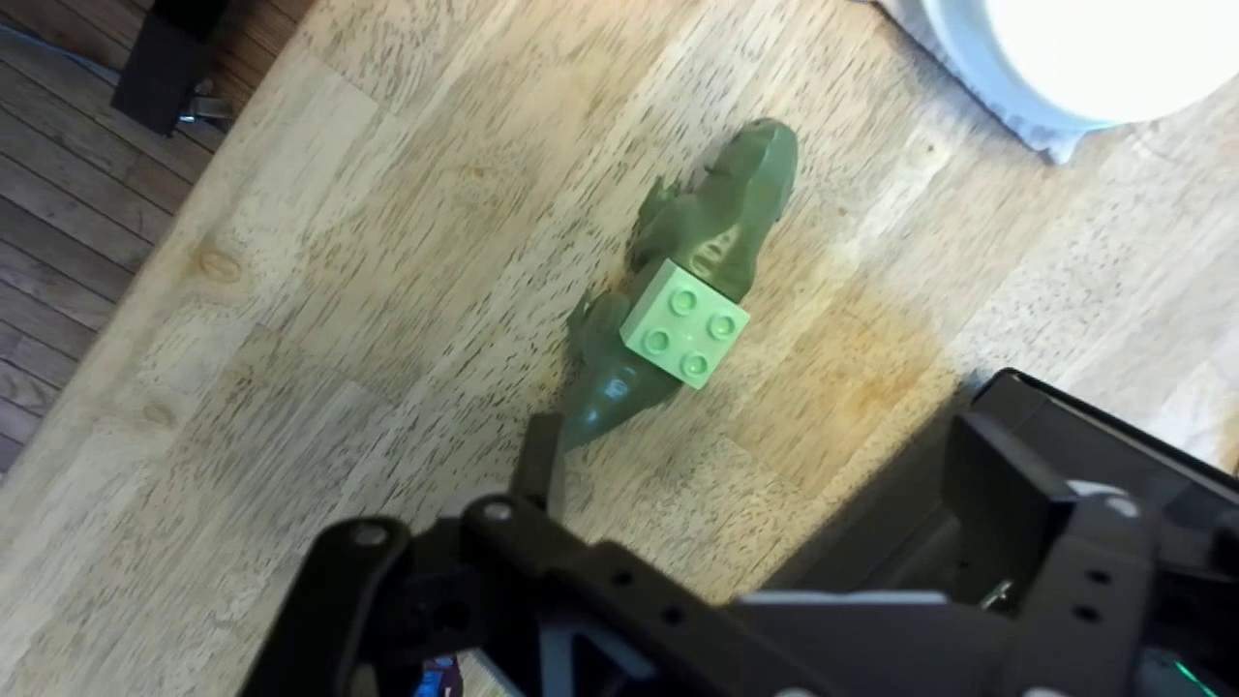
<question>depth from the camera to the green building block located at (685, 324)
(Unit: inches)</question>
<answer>Approximately 9.4 in</answer>
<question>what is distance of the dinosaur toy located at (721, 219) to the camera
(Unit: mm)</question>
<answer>Approximately 250 mm</answer>
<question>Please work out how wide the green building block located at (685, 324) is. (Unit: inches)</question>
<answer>Approximately 1.4 in</answer>
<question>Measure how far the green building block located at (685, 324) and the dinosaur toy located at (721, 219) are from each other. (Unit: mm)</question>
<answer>Approximately 41 mm</answer>
